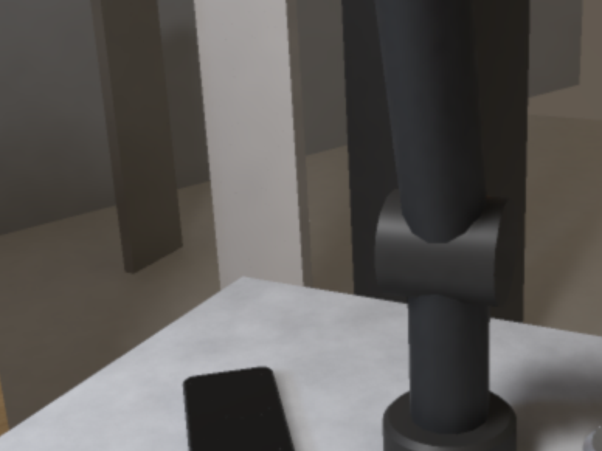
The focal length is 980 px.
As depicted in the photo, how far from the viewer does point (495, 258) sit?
1.872 feet

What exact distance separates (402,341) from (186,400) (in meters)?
0.19

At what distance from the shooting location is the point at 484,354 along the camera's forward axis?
2.039 feet

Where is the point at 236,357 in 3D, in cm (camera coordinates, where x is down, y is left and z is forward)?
(11.0, 5.3, 83.0)

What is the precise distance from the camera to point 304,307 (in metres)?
0.92

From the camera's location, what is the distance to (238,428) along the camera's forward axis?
709 millimetres

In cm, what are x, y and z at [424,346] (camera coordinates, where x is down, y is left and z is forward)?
(7.7, -7.8, 61.6)

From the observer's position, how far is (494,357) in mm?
797

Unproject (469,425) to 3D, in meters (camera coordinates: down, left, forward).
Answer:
(0.131, -0.110, 0.630)

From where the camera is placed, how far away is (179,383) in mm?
795

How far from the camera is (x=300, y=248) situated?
6.940ft

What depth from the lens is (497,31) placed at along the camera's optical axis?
2.05 meters

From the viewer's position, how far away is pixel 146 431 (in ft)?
2.40
